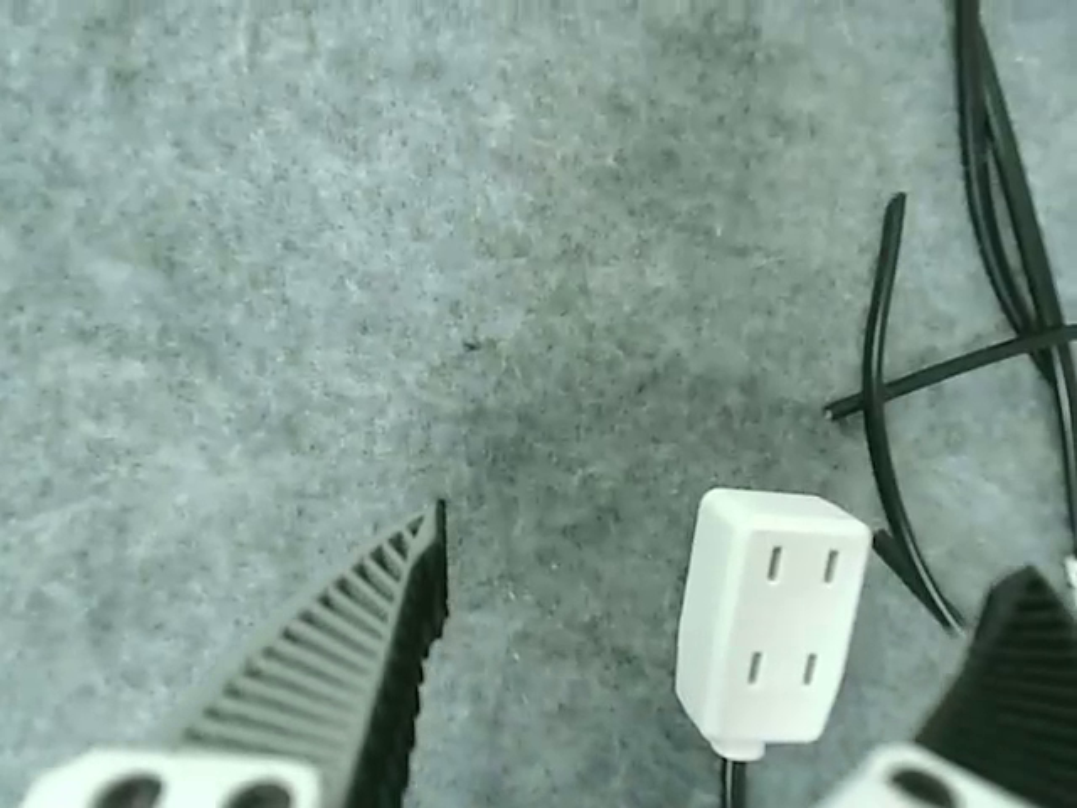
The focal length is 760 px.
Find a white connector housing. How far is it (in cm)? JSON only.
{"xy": [779, 559], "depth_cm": 14.5}
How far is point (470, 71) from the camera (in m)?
0.16
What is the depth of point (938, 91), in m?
0.18
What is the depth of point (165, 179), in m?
0.15
